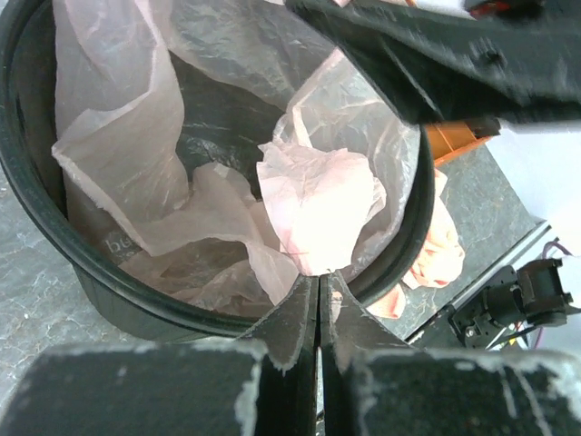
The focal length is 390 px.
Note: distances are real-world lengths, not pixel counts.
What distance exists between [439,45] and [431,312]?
50.5 centimetres

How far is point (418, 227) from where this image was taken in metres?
0.240

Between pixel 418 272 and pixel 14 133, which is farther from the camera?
pixel 418 272

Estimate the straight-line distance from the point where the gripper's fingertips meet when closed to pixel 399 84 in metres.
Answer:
0.084

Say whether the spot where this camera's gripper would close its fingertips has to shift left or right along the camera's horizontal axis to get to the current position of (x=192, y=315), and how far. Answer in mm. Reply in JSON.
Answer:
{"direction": "left", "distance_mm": 53}

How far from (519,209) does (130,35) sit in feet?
2.590

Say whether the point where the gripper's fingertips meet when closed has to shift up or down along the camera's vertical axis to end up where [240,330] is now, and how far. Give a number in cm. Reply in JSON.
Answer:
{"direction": "down", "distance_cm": 3.1}

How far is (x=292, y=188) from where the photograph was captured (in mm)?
136

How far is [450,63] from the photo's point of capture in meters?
0.123

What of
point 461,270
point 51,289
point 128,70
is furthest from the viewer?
point 461,270

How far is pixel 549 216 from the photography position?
0.781 meters

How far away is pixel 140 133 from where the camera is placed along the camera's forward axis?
21.4 cm

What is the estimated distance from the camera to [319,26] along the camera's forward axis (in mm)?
150

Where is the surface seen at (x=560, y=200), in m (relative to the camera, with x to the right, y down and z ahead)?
(0.552, -0.036, 0.751)

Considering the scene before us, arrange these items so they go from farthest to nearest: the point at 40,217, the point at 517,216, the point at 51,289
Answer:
1. the point at 517,216
2. the point at 51,289
3. the point at 40,217

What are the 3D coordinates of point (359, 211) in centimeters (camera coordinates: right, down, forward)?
(2.3, -0.2, 13.1)

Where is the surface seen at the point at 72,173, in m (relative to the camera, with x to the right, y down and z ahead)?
(-0.106, -0.022, 0.200)

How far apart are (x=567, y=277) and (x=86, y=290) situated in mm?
544

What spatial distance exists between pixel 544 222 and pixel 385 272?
28.89 inches

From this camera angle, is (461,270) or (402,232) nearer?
(402,232)

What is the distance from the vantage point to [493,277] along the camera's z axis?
0.636 m

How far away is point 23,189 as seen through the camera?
157mm

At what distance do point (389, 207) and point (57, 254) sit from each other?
12.81 inches

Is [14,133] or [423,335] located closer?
[14,133]

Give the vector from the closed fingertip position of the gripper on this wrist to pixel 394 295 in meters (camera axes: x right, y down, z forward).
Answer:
(0.129, 0.085, 0.366)

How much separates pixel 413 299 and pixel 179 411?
0.565 m

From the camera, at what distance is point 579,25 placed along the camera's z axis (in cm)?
10.2
